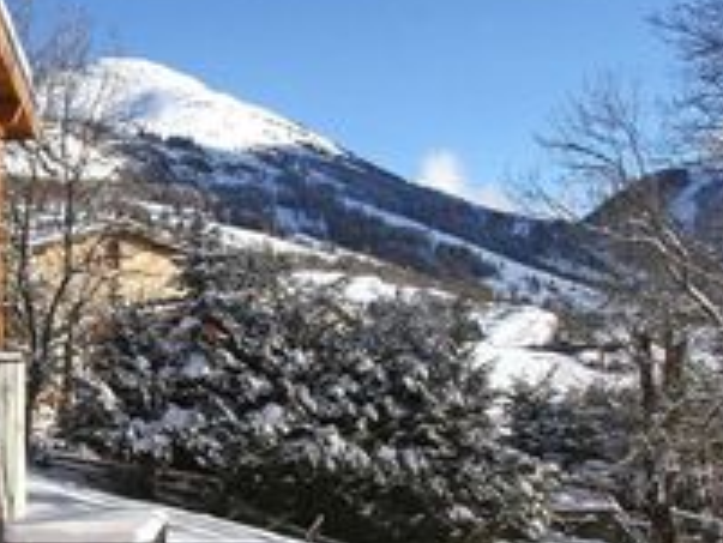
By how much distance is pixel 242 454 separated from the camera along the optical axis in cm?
2392

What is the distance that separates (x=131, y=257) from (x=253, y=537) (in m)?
28.1

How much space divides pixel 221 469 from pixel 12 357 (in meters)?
8.41

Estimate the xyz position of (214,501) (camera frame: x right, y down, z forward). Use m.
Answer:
(-2.98, 4.56, 24.12)

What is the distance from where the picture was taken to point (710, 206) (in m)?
28.8

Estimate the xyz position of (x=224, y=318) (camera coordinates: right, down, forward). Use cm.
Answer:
(-293, 98, 2555)

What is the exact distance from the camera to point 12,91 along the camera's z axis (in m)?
18.4

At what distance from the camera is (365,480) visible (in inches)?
952

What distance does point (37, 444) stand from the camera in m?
29.0

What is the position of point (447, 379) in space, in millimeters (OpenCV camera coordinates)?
(1620, 2205, 25729)

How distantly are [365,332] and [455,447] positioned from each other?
9.77 ft

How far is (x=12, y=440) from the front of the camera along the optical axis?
16.0 metres

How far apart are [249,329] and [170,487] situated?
12.0 ft

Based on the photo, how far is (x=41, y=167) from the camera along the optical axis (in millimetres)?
31374

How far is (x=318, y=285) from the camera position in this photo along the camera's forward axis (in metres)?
27.9

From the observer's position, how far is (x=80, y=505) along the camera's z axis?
19.4 metres

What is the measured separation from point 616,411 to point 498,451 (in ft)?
32.8

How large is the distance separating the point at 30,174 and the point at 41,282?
12.9ft
